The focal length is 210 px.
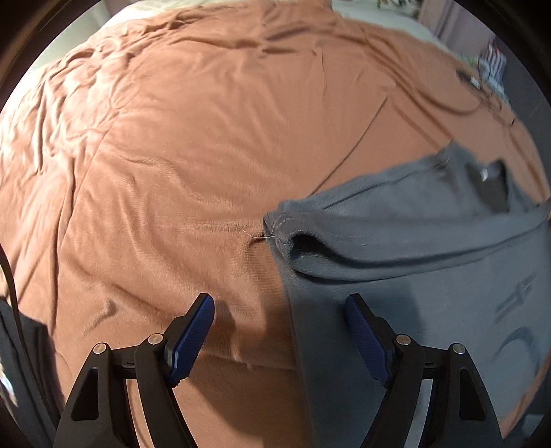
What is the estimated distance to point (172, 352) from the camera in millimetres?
64

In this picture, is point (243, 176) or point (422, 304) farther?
point (243, 176)

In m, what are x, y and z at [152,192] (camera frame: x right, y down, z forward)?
(-0.111, -0.040, 0.160)

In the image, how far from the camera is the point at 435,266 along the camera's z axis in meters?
0.13

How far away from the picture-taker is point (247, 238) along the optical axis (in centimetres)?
14.6

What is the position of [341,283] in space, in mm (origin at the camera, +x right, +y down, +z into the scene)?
(41, 29, 131)

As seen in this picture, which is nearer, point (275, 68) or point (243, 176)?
point (243, 176)

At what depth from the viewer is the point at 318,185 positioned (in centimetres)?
16.6

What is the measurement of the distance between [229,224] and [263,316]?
0.07 meters

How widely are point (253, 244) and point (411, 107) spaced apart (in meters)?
0.29

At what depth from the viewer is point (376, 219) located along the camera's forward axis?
5.63 inches

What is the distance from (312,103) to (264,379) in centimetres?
26.4

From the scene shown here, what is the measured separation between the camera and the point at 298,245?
0.13m

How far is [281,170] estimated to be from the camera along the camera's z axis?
6.69 inches

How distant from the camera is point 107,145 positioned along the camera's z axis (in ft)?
0.60

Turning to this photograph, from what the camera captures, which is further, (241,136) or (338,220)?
(241,136)

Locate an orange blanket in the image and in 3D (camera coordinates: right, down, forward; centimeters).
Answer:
(206,137), at (-7.0, -9.9, 18.2)

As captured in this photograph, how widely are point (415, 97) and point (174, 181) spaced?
35.1cm
